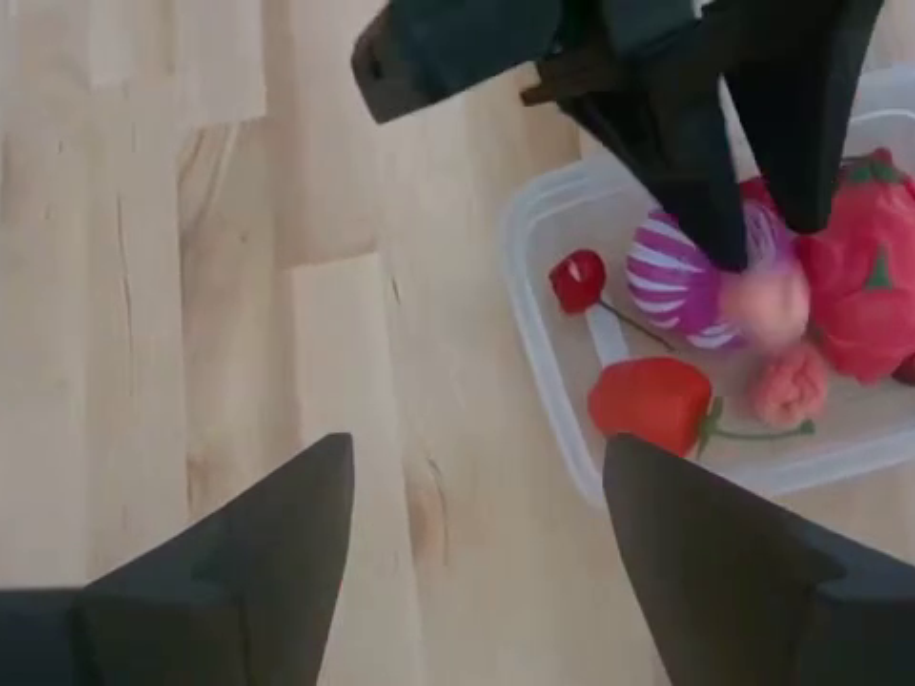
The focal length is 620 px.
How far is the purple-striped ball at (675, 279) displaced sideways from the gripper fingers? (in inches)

Right: 3 in

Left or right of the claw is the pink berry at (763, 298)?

Right

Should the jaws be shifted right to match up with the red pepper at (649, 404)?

Yes

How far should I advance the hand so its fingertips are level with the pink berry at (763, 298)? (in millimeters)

96 mm

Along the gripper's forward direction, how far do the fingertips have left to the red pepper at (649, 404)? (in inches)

4 in

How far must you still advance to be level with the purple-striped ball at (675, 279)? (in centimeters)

11 cm

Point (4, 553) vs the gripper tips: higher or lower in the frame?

Lower

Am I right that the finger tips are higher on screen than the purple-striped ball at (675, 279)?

No

